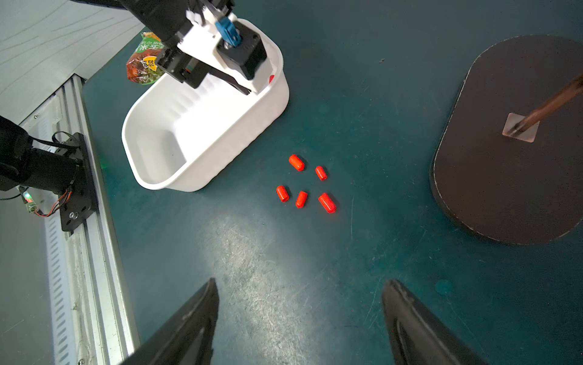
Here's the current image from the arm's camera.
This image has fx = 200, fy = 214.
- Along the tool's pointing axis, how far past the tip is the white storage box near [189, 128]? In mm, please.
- Approx. 305 mm
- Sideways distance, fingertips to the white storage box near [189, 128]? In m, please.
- Left by 0.197 m
